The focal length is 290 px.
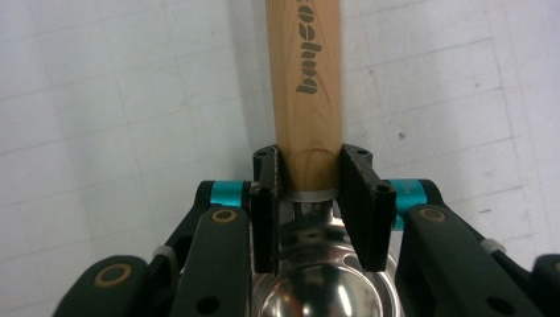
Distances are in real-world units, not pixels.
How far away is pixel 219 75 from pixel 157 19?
0.101 ft

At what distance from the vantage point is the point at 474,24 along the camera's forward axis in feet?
0.357

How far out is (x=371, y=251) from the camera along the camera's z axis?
70 mm

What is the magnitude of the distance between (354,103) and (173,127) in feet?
0.226

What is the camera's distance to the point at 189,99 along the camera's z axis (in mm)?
107

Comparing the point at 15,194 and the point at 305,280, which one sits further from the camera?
the point at 15,194

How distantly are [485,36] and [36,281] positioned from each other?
19.6cm

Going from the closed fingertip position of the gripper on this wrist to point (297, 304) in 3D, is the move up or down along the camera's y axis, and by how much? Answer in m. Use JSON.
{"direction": "down", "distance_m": 0.038}

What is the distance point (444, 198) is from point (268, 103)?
7.7 centimetres

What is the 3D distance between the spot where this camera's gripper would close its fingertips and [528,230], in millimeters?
93

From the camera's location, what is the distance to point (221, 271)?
0.049 metres

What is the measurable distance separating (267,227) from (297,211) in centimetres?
2.2

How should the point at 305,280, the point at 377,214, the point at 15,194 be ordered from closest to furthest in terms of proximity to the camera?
1. the point at 377,214
2. the point at 305,280
3. the point at 15,194

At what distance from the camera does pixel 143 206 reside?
0.357 feet

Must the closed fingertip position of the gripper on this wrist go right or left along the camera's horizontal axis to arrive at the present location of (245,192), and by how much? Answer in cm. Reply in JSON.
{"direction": "left", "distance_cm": 1.8}

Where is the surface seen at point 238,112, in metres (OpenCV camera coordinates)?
(-0.016, -0.017, 0.108)

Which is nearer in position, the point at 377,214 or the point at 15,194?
the point at 377,214

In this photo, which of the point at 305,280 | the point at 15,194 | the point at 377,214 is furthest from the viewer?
the point at 15,194

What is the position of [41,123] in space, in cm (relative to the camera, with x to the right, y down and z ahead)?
(-8.9, -1.3, 10.6)

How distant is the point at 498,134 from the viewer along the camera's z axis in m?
0.111

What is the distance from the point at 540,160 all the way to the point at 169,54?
149 millimetres

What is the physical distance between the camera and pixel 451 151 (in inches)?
4.36

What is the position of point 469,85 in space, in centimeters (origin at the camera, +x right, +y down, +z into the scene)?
(7.3, -2.8, 11.0)

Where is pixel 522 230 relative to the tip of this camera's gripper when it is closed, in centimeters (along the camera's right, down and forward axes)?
(8.7, 2.2, 0.0)

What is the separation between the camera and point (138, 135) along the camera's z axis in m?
0.108

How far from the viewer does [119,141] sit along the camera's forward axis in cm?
10.7
